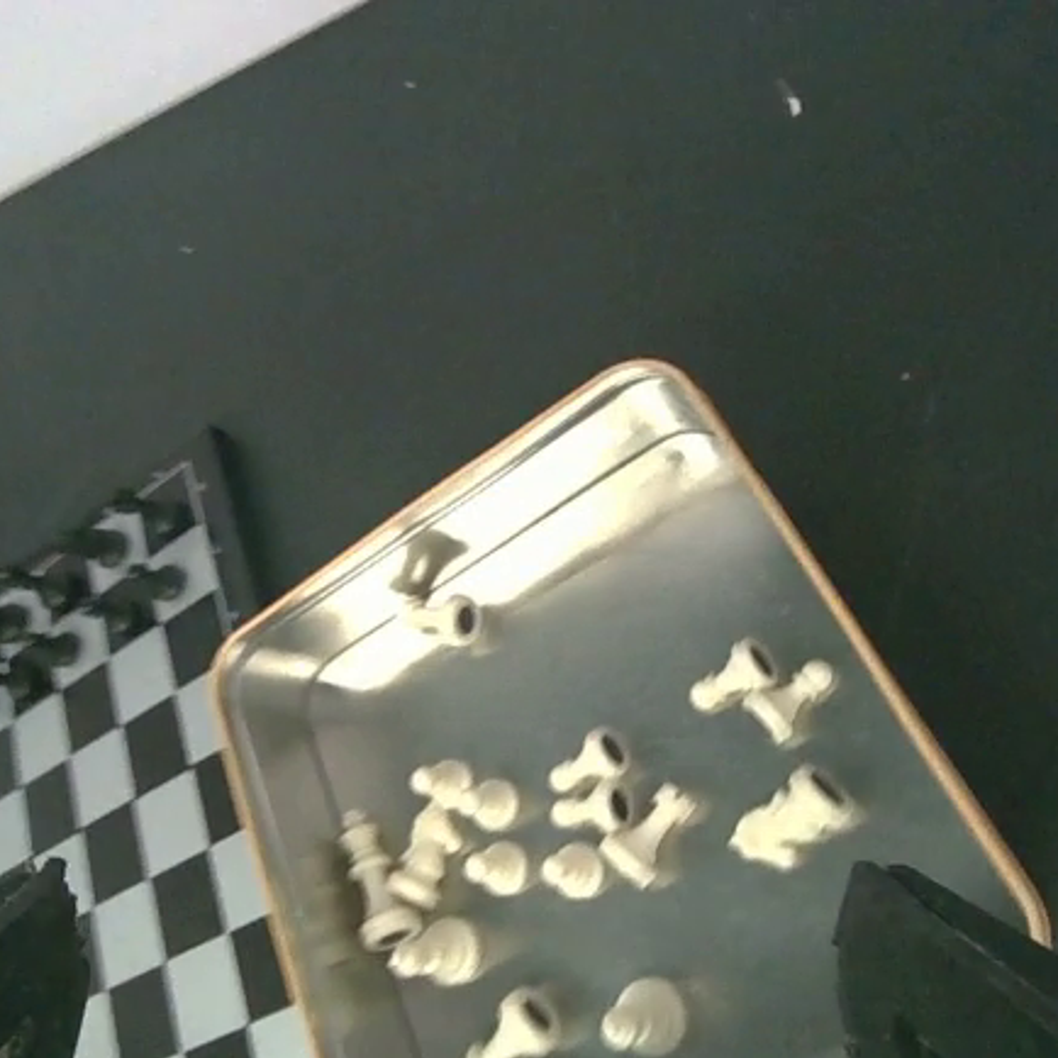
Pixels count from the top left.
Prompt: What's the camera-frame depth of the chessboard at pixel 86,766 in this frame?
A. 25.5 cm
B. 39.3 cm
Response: B

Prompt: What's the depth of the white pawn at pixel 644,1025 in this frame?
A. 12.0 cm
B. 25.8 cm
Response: B

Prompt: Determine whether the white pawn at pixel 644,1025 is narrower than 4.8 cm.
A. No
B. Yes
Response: B

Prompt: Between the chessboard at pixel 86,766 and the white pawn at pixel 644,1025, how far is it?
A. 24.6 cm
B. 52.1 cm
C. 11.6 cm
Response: A

